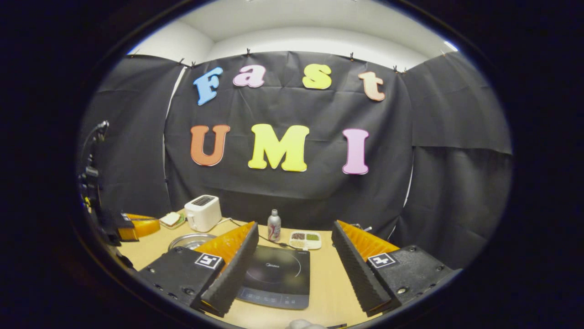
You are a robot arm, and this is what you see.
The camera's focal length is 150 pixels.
| viewer distance to the spot at pixel [230, 226] | 73 cm |
| the spot at pixel [222, 257] depth from viewpoint | 7 cm |
| distance between the spot at pixel [369, 209] and the spot at pixel [398, 126] | 68 cm |
| Distance (the spot at pixel [230, 226], the spot at pixel [222, 257]) | 80 cm |
| estimated 3D distance, the spot at pixel [336, 76] to the spot at pixel [311, 191] | 94 cm |
| estimated depth of the spot at pixel [170, 139] | 88 cm |
